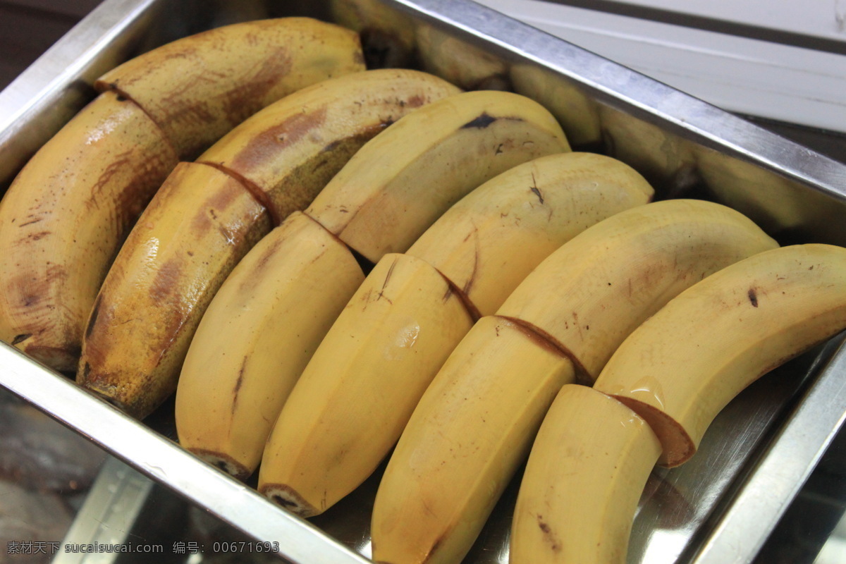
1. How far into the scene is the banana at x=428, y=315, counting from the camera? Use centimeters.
That's 35.4cm.
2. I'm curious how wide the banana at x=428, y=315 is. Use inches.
Probably around 1.5in.
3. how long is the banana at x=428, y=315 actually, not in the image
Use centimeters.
I make the banana at x=428, y=315 about 16.5cm.
